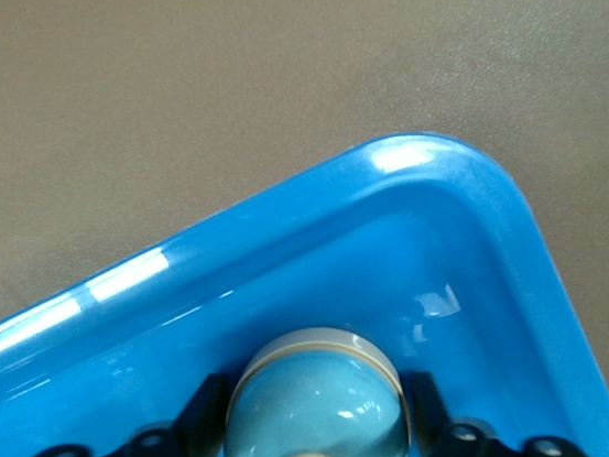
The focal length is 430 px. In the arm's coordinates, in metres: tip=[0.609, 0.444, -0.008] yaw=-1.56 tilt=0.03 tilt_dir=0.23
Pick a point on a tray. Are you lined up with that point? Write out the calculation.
Tray: at (404, 242)
Spot straight below the gripper: (319, 389)
Offset right in the image ≈ 0.032 m
Offset up in the image ≈ 0.057 m
Image right, in the arm's axes = (cos(yaw), sin(yaw)) = (cos(-1.56), sin(-1.56)) = (0.011, -1.000)
Image up, in the arm's axes = (-sin(yaw), cos(yaw)) = (1.000, 0.011)
Move = offset right × image right + offset up × image up = 0.032 × (0.011, -1.000) + 0.057 × (1.000, 0.011) = (0.057, -0.031) m
Goal = tip + move = (0.609, 0.444) + (0.057, -0.031) = (0.666, 0.413) m
Distance to move = √(0.057² + (-0.031)²) = 0.065 m
Lined up (within 0.02 m)? 0.065 ≥ 0.02, so no
